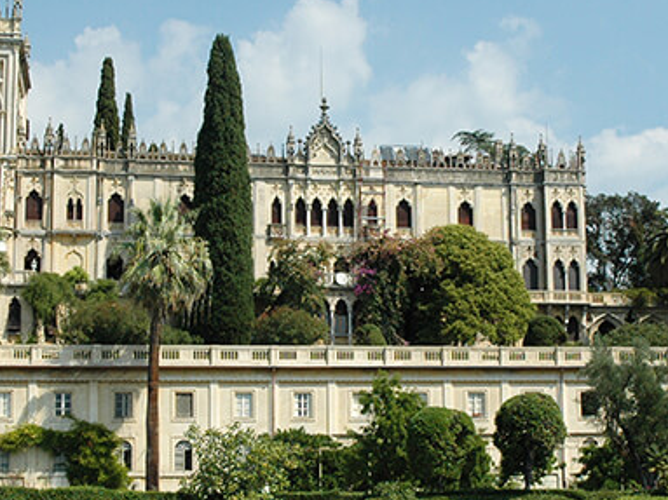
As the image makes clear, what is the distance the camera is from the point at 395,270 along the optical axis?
67011mm

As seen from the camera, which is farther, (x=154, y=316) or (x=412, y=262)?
(x=412, y=262)

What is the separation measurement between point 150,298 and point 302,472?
825 centimetres

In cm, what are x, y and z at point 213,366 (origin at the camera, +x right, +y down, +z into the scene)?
(-461, 448, 4949)

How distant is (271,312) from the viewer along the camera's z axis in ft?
195

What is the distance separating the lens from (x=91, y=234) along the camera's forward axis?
70.8 metres

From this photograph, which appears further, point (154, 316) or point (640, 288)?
point (640, 288)

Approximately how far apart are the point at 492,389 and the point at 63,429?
16695mm

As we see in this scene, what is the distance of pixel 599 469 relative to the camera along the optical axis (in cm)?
4483

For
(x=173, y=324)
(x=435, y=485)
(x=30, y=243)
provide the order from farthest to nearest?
(x=30, y=243)
(x=173, y=324)
(x=435, y=485)

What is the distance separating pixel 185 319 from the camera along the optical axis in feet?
187

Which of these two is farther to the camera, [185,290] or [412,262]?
[412,262]

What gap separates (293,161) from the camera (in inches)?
2964

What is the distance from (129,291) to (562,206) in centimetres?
3739

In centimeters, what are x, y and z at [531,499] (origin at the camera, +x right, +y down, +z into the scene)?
(621, 786, 4041)

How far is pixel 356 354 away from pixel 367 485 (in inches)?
322

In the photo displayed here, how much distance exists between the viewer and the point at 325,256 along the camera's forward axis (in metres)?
69.0

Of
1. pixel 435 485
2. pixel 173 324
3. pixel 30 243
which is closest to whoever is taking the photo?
pixel 435 485

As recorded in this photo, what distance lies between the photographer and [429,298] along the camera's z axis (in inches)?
2628

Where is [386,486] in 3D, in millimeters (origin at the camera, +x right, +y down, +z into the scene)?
(1672, 7584, 41063)

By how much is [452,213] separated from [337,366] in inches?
1108

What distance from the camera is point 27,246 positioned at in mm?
70159

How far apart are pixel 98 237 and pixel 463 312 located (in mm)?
20693
